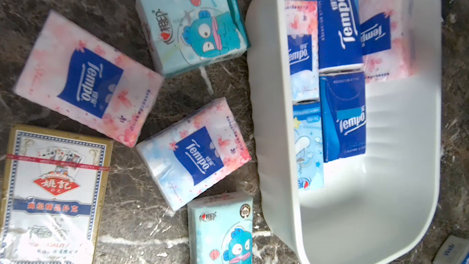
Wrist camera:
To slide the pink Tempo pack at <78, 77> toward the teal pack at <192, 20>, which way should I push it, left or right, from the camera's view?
Right.
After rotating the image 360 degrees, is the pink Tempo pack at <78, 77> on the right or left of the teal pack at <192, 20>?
Left.
